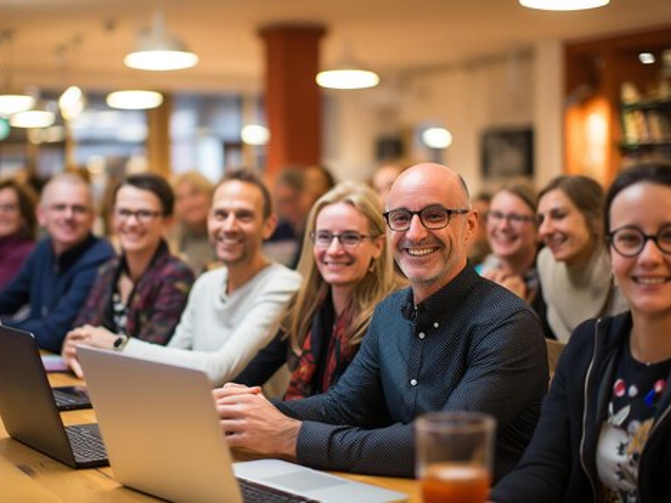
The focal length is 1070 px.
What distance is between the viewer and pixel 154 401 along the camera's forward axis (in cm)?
175

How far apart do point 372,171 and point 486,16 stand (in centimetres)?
437

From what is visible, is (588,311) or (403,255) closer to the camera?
(403,255)

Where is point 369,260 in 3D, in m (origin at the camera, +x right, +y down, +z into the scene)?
(0.09, 0.02, 2.85)

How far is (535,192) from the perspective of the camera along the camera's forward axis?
171 inches

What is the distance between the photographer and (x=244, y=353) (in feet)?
10.1

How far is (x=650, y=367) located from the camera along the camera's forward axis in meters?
1.73

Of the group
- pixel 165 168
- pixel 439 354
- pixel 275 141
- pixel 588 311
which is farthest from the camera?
pixel 165 168

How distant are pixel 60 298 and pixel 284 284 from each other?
5.21ft

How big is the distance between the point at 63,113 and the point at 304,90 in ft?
15.1

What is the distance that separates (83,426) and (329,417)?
1.82 ft

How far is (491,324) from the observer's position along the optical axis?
2.13m

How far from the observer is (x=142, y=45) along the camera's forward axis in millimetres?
6193

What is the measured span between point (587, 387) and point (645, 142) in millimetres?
8656

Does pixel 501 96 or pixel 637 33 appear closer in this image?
pixel 637 33

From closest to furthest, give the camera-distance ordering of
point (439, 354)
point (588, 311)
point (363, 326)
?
point (439, 354), point (363, 326), point (588, 311)

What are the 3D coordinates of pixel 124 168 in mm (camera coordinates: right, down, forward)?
(-2842, -1118, 14349)

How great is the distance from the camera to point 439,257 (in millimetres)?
2244

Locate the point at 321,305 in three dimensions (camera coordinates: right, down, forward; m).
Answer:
(-0.04, 0.15, 2.94)

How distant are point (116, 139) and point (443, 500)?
13737 mm

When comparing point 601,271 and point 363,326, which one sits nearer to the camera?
point 363,326

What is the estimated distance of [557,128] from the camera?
1111 cm

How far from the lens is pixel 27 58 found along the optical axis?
12.0 metres
